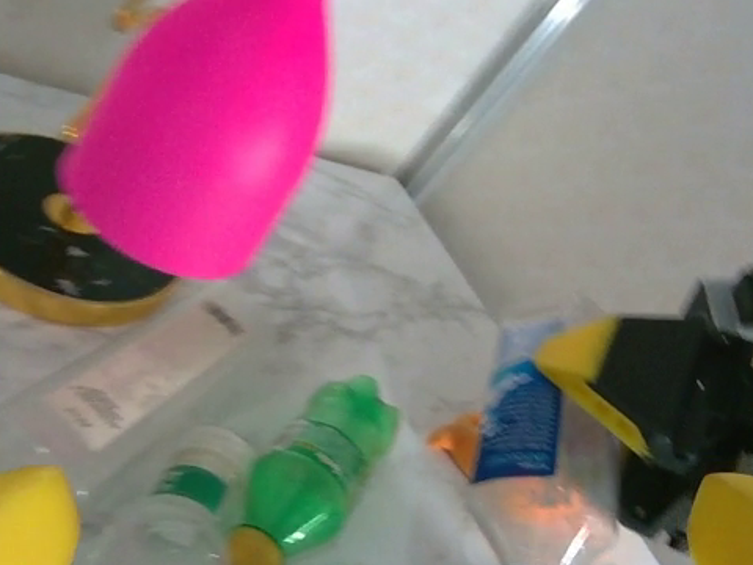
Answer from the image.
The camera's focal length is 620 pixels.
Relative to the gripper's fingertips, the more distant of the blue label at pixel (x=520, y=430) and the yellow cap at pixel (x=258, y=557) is the yellow cap.
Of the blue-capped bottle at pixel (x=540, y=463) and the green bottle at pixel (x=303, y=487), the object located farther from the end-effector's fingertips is the green bottle.
